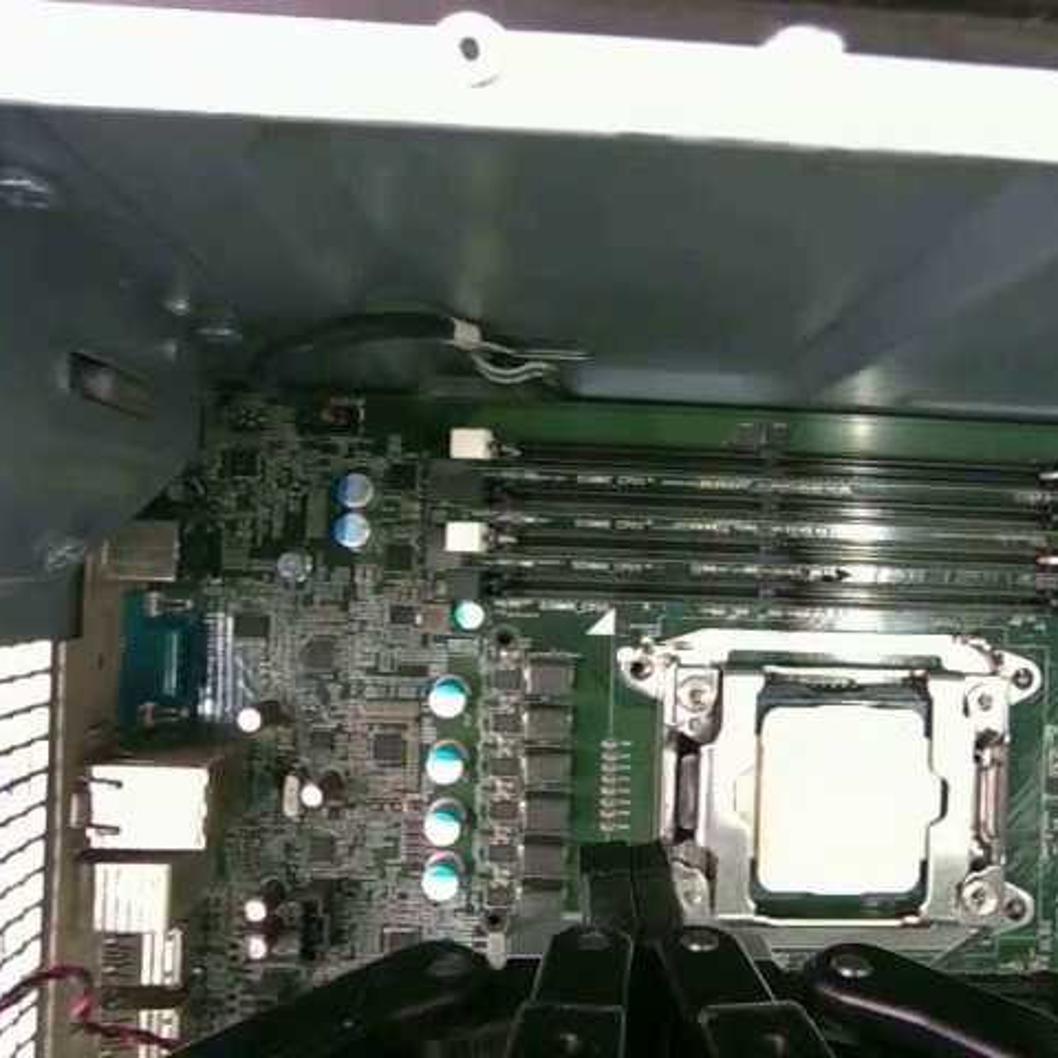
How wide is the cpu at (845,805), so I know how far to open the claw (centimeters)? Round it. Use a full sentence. The width of the cpu at (845,805) is 4 cm.
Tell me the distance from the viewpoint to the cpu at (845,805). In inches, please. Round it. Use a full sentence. The z-distance from the camera to the cpu at (845,805) is 8 in.
